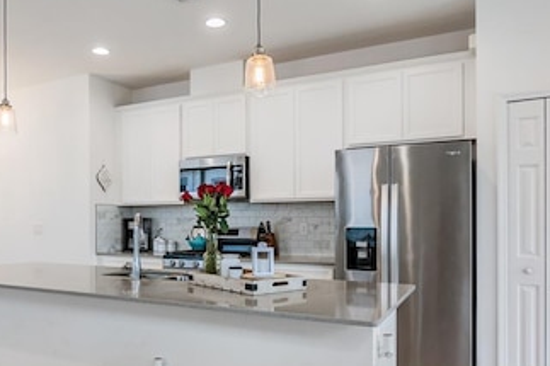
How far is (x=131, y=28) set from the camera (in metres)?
4.01

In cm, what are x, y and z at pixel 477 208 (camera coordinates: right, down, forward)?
(133, 19, 358)

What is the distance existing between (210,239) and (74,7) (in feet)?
7.06

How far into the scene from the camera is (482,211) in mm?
3564

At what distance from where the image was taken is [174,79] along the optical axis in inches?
217

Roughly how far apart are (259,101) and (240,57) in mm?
483

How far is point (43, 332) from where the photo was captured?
2.73 m

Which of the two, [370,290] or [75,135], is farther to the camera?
[75,135]

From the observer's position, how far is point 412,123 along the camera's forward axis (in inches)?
164

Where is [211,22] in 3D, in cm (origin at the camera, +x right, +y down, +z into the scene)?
(-51, -122, 399)

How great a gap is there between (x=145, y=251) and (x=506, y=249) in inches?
136

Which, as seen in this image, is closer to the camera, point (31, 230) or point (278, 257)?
point (278, 257)

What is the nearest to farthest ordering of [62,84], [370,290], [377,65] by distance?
[370,290] < [377,65] < [62,84]

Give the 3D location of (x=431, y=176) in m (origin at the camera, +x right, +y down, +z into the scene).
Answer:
(1.03, -0.03, 3.61)

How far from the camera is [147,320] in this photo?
2.42 metres

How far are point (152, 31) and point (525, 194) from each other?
297 centimetres

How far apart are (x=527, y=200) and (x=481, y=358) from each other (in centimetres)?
108

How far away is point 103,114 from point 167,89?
79 centimetres

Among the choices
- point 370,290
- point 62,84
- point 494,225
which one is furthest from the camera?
point 62,84

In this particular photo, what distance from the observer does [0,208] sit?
219 inches

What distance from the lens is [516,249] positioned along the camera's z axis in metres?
3.49

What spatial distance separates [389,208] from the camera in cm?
371

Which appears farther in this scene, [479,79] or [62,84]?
[62,84]
